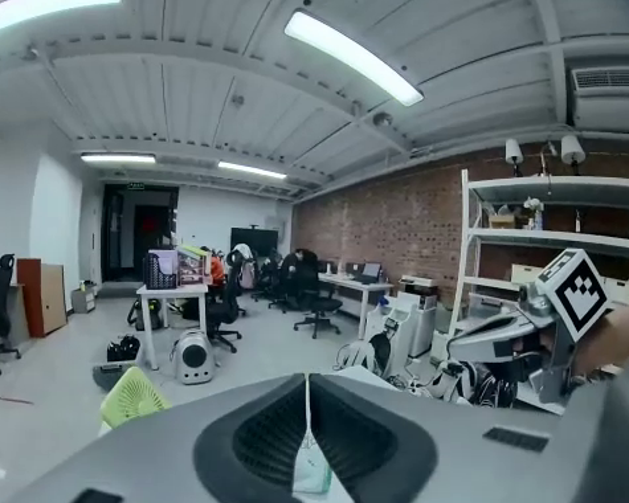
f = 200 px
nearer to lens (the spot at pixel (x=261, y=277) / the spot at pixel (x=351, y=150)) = spot at pixel (x=351, y=150)
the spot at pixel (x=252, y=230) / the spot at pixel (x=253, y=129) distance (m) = 2.51
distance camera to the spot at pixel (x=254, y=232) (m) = 4.74
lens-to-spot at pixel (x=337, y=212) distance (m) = 4.06
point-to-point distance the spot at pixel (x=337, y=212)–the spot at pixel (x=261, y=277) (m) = 2.16
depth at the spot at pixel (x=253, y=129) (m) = 2.65
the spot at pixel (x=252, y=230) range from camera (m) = 4.71
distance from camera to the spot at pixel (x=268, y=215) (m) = 5.02
